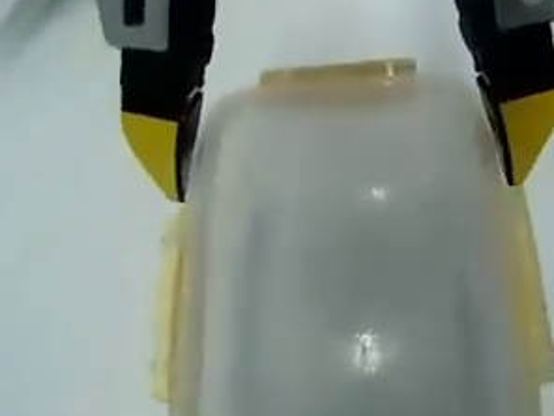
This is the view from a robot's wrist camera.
distance from camera to point <186, 66>, in centimeters?
Answer:
11.6 cm
what's the real distance point <541, 8> to point <176, 137>
Answer in centimeters.
Answer:
11.6 cm
I'm trying to tell which is farther from the camera, point <75, 117> or point <133, 259>.
Answer:
Point <75, 117>
